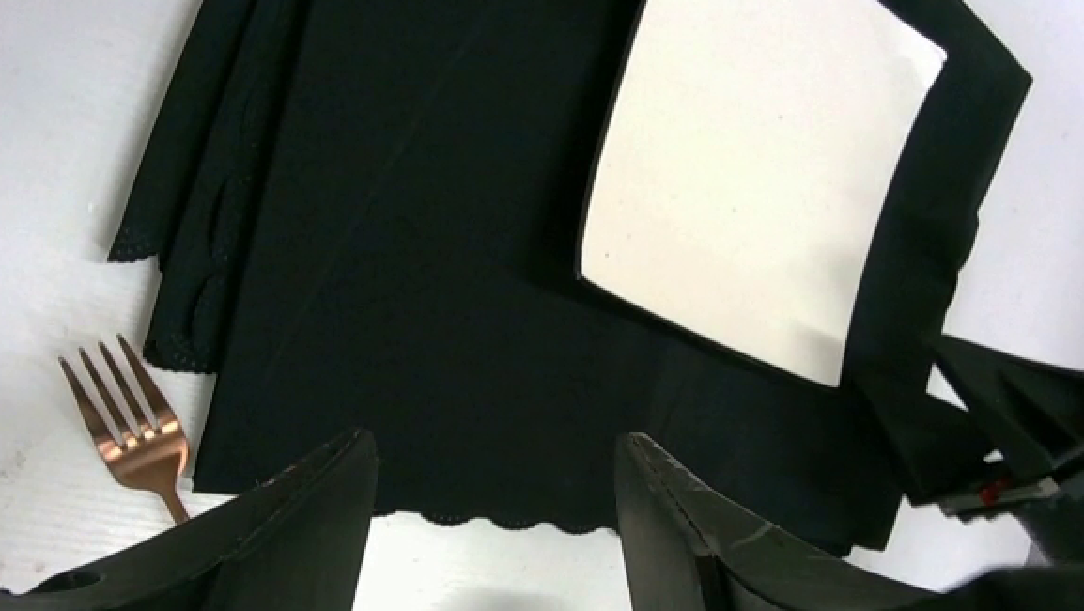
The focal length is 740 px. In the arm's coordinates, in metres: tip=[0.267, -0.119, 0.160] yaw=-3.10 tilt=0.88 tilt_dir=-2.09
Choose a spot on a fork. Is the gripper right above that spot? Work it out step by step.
Fork: pixel (145, 457)
Spot straight below the gripper: (298, 335)
Offset right in the image ≈ -0.055 m
Offset up in the image ≈ -0.040 m
Image right, in the arm's axes = (cos(yaw), sin(yaw)) = (cos(-3.10), sin(-3.10)) = (-0.999, -0.042)
Image up, in the arm's axes = (-sin(yaw), cos(yaw)) = (0.042, -0.999)
Move = offset right × image right + offset up × image up = -0.055 × (-0.999, -0.042) + (-0.040) × (0.042, -0.999) = (0.053, 0.042) m
Target = tip + move = (0.267, -0.119) + (0.053, 0.042) = (0.320, -0.077) m
Distance to move = √(0.053² + 0.042²) = 0.068 m
Lined up (within 0.02 m)? 0.068 ≥ 0.02, so no
